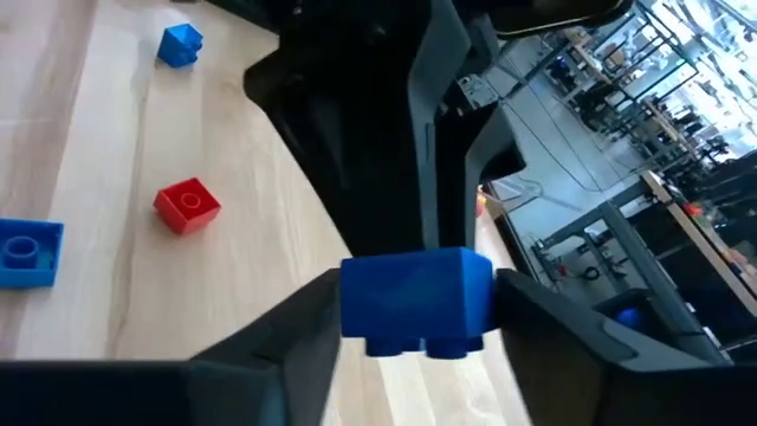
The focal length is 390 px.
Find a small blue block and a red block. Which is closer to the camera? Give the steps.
Small blue block: at (180, 47), depth ≈ 36.4 cm
Red block: at (187, 206), depth ≈ 27.9 cm
Compare the depths: 27.9 < 36.4
Closer: red block
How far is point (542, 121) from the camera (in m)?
4.302
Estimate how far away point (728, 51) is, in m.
4.152
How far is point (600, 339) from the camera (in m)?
0.065
